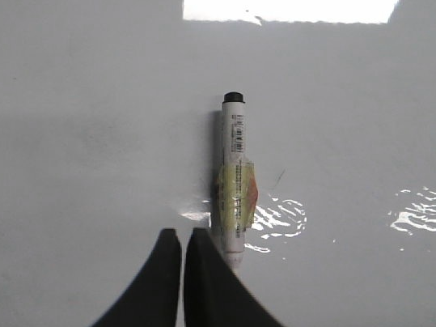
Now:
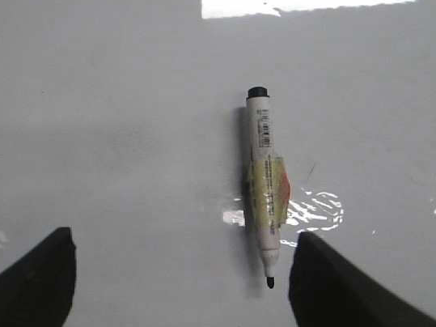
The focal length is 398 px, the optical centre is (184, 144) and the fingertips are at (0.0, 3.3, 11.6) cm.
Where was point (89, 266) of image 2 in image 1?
[50, 260]
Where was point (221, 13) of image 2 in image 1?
[203, 16]
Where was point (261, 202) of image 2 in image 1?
[229, 205]
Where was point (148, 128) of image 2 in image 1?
[122, 124]
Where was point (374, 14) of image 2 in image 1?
[351, 31]
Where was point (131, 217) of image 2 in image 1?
[97, 213]
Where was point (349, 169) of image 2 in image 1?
[315, 179]
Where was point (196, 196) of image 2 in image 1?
[166, 195]
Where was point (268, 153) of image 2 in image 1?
[240, 158]
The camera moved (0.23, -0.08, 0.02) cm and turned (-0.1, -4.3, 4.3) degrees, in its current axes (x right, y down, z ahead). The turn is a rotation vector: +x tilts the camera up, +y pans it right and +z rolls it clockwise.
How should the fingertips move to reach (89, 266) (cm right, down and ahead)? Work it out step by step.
In image 1: (50, 260)
Lens distortion: small
Without the rotation = (50, 260) rotated by (0.1, 4.3, -4.3) degrees = (91, 265)
Parallax in x = 91 - 89 = 2 px, too small to triangulate
Estimated depth ≈ 27.6 cm
Right of the camera = (x - centre x) × depth / focal length = (89 - 184) × 27.6 / 398 = -6.6 cm
Down from the camera = (y - centre y) × depth / focal length = (266 - 144) × 27.6 / 398 = 8.5 cm
Offset = (right, down, depth) - fingertips = (-6.6, 8.5, 27.6) - (0.0, 3.3, 11.6) = (-6.6, 5.2, 16.0) cm
Between the fingers? no
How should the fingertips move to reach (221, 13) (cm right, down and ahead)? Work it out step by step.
In image 1: (203, 16)
Lens distortion: small
Without the rotation = (203, 16) rotated by (0.1, 4.3, -4.3) degrees = (223, 12)
Parallax in x = 223 - 221 = 2 px, too small to triangulate
Estimated depth ≈ 29.5 cm
Right of the camera = (x - centre x) × depth / focal length = (221 - 184) × 29.5 / 398 = 2.7 cm
Down from the camera = (y - centre y) × depth / focal length = (13 - 144) × 29.5 / 398 = -9.7 cm
Offset = (right, down, depth) - fingertips = (2.7, -9.7, 29.5) - (0.0, 3.3, 11.6) = (2.7, -13.0, 17.9) cm
Between the fingers? no
